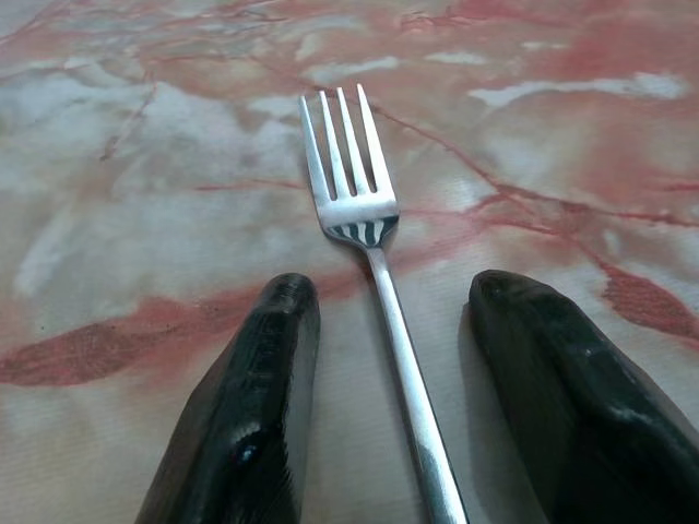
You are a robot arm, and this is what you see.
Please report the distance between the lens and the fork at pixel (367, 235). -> Roughly 11.8 cm.
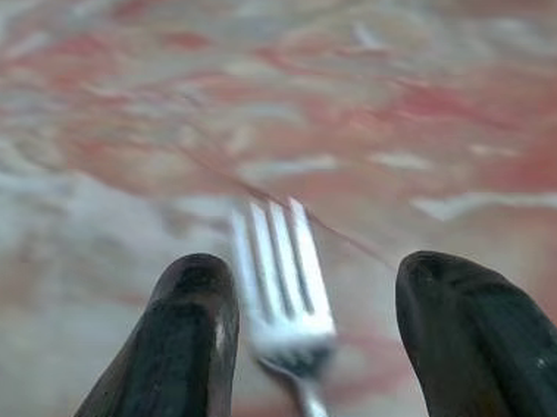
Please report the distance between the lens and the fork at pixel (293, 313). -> Roughly 16.0 cm.
